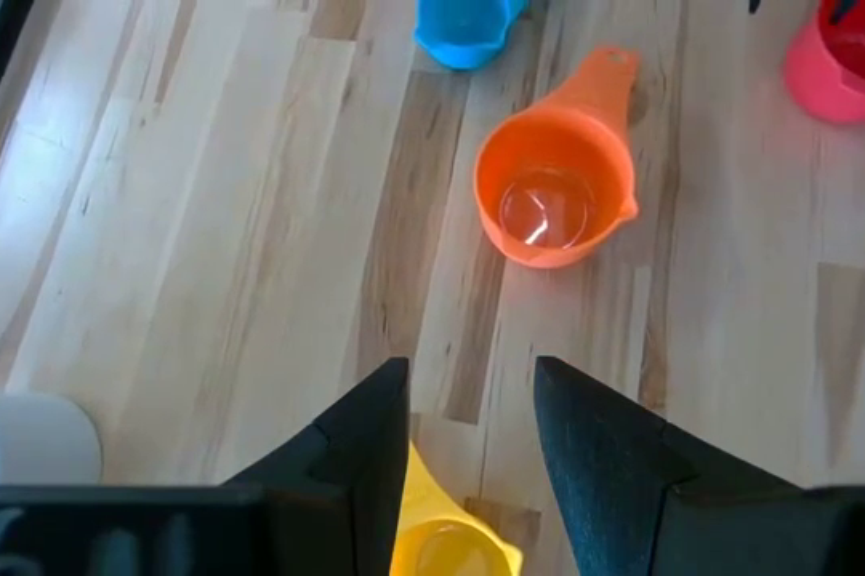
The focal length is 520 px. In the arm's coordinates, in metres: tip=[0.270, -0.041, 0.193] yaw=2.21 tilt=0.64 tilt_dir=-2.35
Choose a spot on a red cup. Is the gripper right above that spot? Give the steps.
Red cup: at (838, 72)
Where the gripper would land: (487, 421)
Offset right in the image ≈ 0.201 m
Offset up in the image ≈ 0.186 m
Image right, in the arm's axes = (cos(yaw), sin(yaw)) = (cos(2.21), sin(2.21)) = (-0.597, 0.803)
Image up, in the arm's axes = (-sin(yaw), cos(yaw)) = (-0.803, -0.597)
Move = offset right * image right + offset up * image up = 0.201 * (-0.597, 0.803) + 0.186 * (-0.803, -0.597) = (-0.269, 0.050) m
New position = tip + move = (0.270, -0.041) + (-0.269, 0.050) = (0.001, 0.009) m
Length of the move = sqrt((-0.269)^2 + 0.050^2) = 0.274 m
Lined up (within 0.02 m)? 0.274 >= 0.02, so no
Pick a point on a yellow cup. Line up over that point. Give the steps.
Yellow cup: at (447, 543)
Where the gripper would land: (487, 421)
Offset right in the image ≈ -0.023 m
Offset up in the image ≈ -0.065 m
Image right, in the arm's axes = (cos(yaw), sin(yaw)) = (cos(2.21), sin(2.21)) = (-0.597, 0.803)
Image up, in the arm's axes = (-sin(yaw), cos(yaw)) = (-0.803, -0.597)
Move = offset right * image right + offset up * image up = -0.023 * (-0.597, 0.803) + (-0.065) * (-0.803, -0.597) = (0.066, 0.020) m
New position = tip + move = (0.270, -0.041) + (0.066, 0.020) = (0.336, -0.021) m
Length of the move = sqrt(0.066^2 + 0.020^2) = 0.069 m
Lined up before the move (within 0.02 m)? 0.069 >= 0.02, so no
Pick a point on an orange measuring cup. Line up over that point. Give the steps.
Orange measuring cup: at (553, 173)
Where the gripper would land: (487, 421)
Offset right in the image ≈ 0.046 m
Offset up in the image ≈ 0.154 m
Image right, in the arm's axes = (cos(yaw), sin(yaw)) = (cos(2.21), sin(2.21)) = (-0.597, 0.803)
Image up, in the arm's axes = (-sin(yaw), cos(yaw)) = (-0.803, -0.597)
Move = offset right * image right + offset up * image up = 0.046 * (-0.597, 0.803) + 0.154 * (-0.803, -0.597) = (-0.151, -0.055) m
New position = tip + move = (0.270, -0.041) + (-0.151, -0.055) = (0.119, -0.096) m
Length of the move = sqrt((-0.151)^2 + (-0.055)^2) = 0.161 m
Lined up before the move (within 0.02 m)? 0.161 >= 0.02, so no
